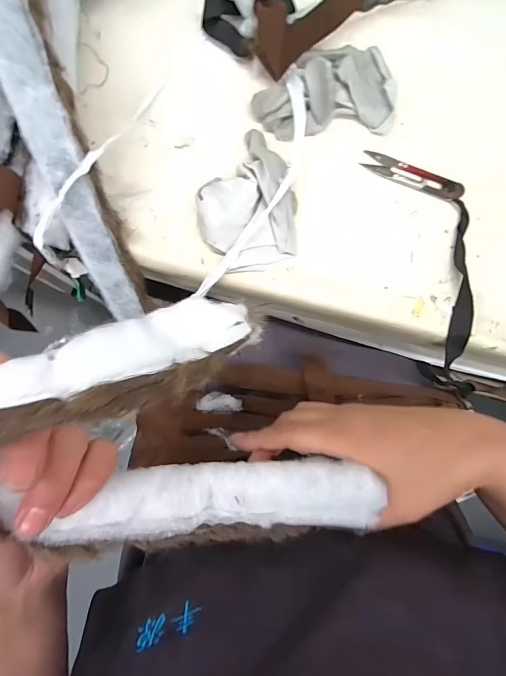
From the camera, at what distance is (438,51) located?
44.2 centimetres

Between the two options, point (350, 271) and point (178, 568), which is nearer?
point (178, 568)

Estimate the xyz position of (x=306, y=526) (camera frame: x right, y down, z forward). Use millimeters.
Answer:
(32, 113, 212)

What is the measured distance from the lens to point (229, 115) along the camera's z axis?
13.11 inches

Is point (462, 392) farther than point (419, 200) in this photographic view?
Yes

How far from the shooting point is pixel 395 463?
0.687 feet

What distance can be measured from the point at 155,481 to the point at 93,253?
0.199 meters

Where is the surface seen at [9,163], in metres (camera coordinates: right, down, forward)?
(-0.190, -0.136, 0.276)

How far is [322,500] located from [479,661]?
0.096m

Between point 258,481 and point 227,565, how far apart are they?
0.232 feet

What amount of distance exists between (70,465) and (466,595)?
0.725 ft

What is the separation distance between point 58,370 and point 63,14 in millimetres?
296

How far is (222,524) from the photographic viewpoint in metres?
0.202

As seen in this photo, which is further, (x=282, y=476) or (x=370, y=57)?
(x=370, y=57)

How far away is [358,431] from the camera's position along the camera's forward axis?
227 mm

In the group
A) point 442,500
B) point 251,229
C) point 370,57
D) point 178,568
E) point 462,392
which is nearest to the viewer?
point 442,500

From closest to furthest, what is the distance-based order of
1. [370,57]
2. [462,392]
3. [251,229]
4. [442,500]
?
[442,500], [251,229], [370,57], [462,392]

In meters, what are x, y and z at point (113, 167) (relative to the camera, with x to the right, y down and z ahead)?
(-0.126, -0.154, 0.320)

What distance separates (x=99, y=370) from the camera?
0.139 m

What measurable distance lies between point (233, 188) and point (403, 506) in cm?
26.6

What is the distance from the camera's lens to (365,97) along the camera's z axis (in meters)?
0.333

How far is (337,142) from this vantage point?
341 mm

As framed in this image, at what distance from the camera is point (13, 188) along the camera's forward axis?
0.267 m
